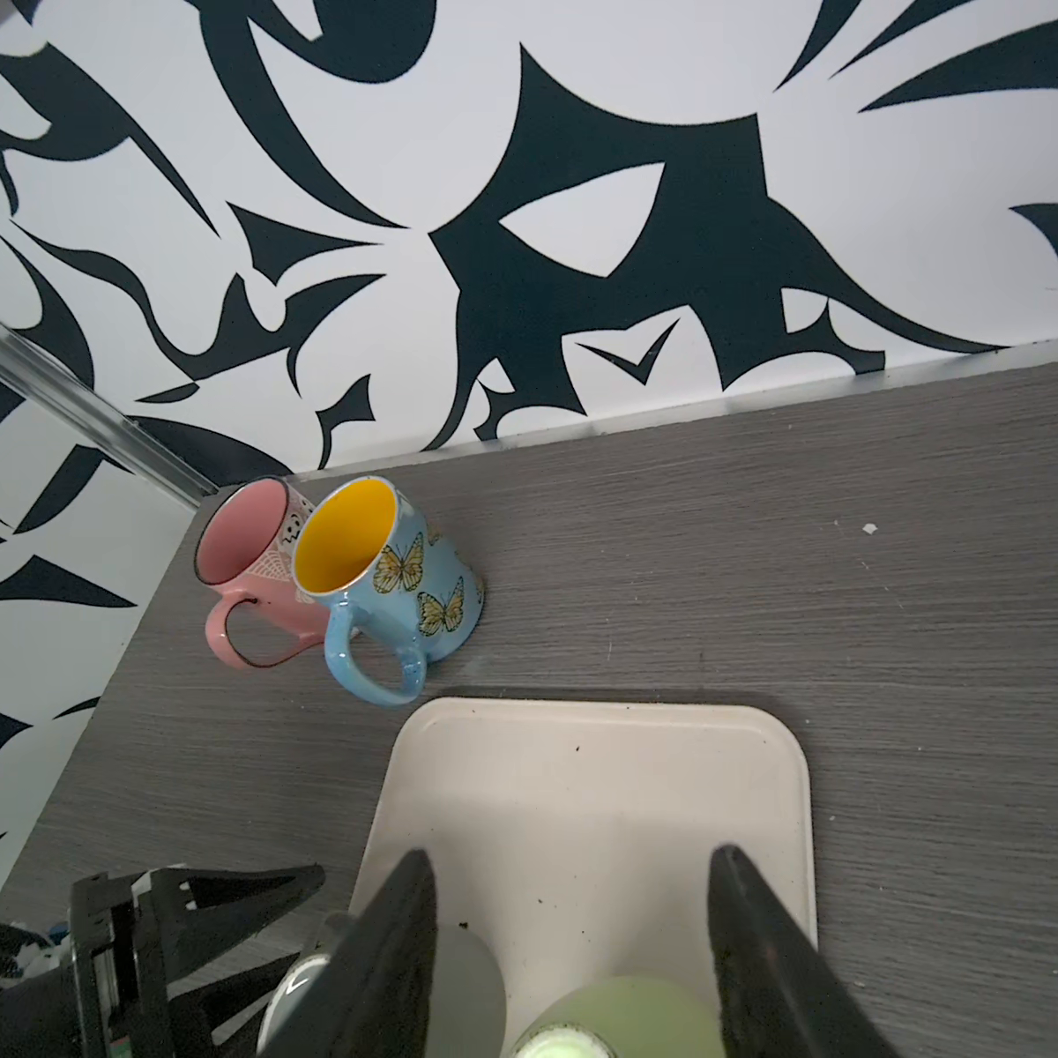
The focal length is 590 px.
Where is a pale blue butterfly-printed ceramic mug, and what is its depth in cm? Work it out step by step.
Pixel: (390, 578)
Edges: (306, 523), (442, 659)
Size in pixels = √((442 − 306)² + (659 − 523)²) = 192 px
Physical size ≈ 12.9 cm
Distance = focal length × physical size / size in pixels = 590 × 12.9 / 192 = 39.6 cm
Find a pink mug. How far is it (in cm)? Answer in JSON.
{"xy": [225, 556], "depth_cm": 44.3}
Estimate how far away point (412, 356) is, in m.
0.526
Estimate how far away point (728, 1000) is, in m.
0.066
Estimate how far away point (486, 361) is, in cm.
51.5
